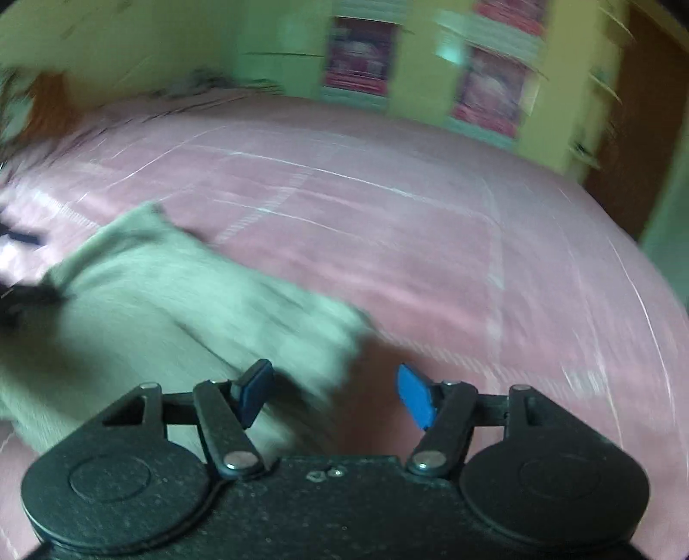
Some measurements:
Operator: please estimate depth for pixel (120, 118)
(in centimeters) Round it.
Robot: roughly 71 centimeters
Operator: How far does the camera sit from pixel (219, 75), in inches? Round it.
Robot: roughly 47 inches
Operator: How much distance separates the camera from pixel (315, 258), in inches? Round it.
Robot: roughly 13 inches
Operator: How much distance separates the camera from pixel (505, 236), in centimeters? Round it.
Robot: roughly 43 centimeters
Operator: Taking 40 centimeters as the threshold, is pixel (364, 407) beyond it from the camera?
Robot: no
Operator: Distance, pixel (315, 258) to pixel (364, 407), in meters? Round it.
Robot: roughly 0.17 meters
